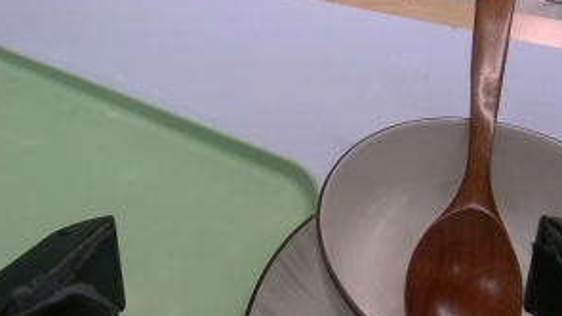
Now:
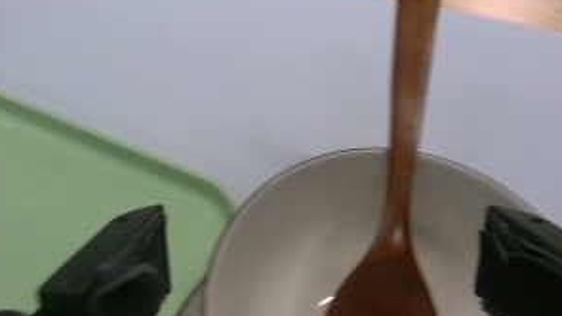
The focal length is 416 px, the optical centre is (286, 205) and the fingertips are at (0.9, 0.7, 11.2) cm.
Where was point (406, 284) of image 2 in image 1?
[487, 233]
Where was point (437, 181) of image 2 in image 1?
[515, 147]
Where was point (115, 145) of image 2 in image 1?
[207, 131]
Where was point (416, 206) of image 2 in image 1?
[495, 170]
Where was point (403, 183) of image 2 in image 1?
[483, 147]
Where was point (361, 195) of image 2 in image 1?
[441, 161]
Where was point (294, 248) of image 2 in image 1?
[377, 209]
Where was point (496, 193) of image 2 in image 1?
out of view
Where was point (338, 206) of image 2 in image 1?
[420, 169]
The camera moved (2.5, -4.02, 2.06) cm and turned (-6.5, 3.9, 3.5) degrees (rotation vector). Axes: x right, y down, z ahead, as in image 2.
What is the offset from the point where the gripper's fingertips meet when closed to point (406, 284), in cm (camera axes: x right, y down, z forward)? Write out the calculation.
In image 1: (487, 233)
Lens distortion: small
Without the rotation = (487, 233) rotated by (6.5, -3.9, -3.5) degrees = (453, 175)
Parallax in y = 175 - 284 = -109 px
Pixels from centre = 175 - 205 = -30 px
Depth = (focal length × move down - pixels from centre × move ahead) / parallax = (416 × (-4.02) - (-30) × 2.06) / (-109) = (-1672.32 - (-61.8)) / (-109) = -1610.52 / (-109) = 14.8 cm
Right of the camera = (x - centre x) × depth / focal length = (406 - 286) × 14.8 / 416 = 4.3 cm
Down from the camera = (y - centre y) × depth / focal length = (284 - 205) × 14.8 / 416 = 2.8 cm
Offset = (right, down, depth) - fingertips = (4.3, 2.8, 14.8) - (0.9, 0.7, 11.2) = (3.4, 2.1, 3.6) cm
Between the fingers? no
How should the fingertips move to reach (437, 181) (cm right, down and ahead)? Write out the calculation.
In image 1: (515, 147)
Lens distortion: small
Without the rotation = (515, 147) rotated by (6.5, -3.9, -3.5) degrees = (479, 88)
Parallax in y = 88 - 181 = -93 px
Pixels from centre = 88 - 205 = -117 px
Depth = (focal length × move down - pixels from centre × move ahead) / parallax = (416 × (-4.02) - (-117) × 2.06) / (-93) = (-1672.32 - (-241.02)) / (-93) = -1431.3 / (-93) = 15.4 cm
Right of the camera = (x - centre x) × depth / focal length = (437 - 286) × 15.4 / 416 = 5.6 cm
Down from the camera = (y - centre y) × depth / focal length = (181 - 205) × 15.4 / 416 = -0.9 cm
Offset = (right, down, depth) - fingertips = (5.6, -0.9, 15.4) - (0.9, 0.7, 11.2) = (4.7, -1.6, 4.2) cm
Between the fingers? no
